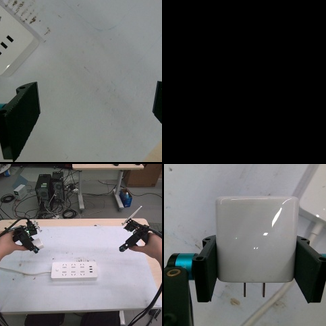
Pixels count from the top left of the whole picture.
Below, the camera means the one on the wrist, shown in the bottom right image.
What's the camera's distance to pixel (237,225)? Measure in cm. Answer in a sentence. Pixel (237,225) sits 8.7cm from the camera.
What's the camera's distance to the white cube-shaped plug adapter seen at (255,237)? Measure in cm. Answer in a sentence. The white cube-shaped plug adapter seen at (255,237) sits 8.8cm from the camera.
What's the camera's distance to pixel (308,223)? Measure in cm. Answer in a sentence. Pixel (308,223) sits 21.6cm from the camera.
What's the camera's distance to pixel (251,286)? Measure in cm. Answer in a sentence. Pixel (251,286) sits 22.8cm from the camera.
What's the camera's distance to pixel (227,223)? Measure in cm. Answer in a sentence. Pixel (227,223) sits 8.6cm from the camera.
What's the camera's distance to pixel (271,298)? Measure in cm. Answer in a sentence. Pixel (271,298) sits 22.5cm from the camera.
